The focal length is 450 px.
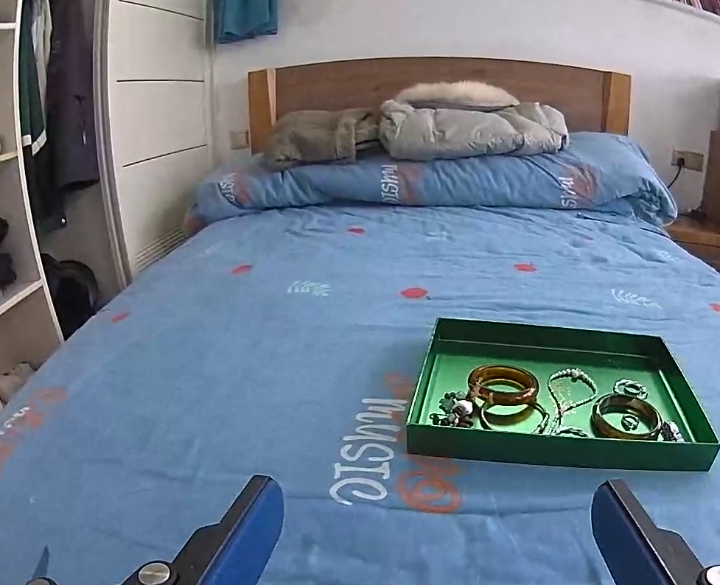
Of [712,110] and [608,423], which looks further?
[712,110]

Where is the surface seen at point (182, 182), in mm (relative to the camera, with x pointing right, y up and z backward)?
(-732, 461, -1725)

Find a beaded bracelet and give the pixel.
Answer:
[458,410]

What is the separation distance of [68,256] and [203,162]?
2.381 ft

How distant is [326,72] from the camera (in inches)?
67.57

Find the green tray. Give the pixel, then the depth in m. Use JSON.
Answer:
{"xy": [575, 449], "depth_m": 0.341}

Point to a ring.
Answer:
(631, 421)

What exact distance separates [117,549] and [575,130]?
1913 millimetres

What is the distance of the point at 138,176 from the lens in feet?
4.724

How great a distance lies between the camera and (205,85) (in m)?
1.808

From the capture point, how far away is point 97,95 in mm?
1192

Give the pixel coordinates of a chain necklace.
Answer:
(568, 394)

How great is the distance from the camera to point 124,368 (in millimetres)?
597

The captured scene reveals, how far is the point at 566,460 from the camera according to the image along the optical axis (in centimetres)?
34.7

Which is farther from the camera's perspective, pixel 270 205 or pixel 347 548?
pixel 270 205

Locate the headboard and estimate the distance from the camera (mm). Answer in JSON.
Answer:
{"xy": [354, 85], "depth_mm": 1718}

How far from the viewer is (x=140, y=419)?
18.74 inches

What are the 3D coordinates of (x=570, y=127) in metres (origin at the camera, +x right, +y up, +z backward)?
(0.813, 0.698, -1.620)

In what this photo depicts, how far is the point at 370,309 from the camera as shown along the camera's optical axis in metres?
0.686

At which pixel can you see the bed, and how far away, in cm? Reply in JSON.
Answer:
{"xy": [251, 372], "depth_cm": 54.6}

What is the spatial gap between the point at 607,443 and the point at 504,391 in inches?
5.57

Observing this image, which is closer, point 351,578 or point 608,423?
point 351,578

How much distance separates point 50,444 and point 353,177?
1.110 metres
